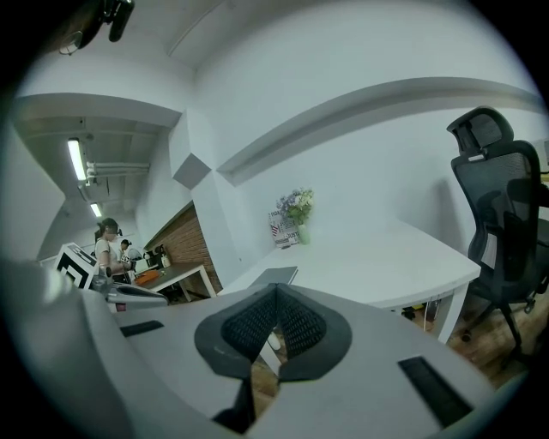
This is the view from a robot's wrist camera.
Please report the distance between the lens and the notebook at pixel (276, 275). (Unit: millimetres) 463 millimetres
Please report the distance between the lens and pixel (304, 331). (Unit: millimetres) 66 millimetres
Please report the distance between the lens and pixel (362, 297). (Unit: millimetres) 229 millimetres
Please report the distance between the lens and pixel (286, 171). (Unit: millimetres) 845 millimetres
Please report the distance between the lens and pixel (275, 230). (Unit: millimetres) 898 millimetres
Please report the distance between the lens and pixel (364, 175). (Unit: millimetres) 638 millimetres
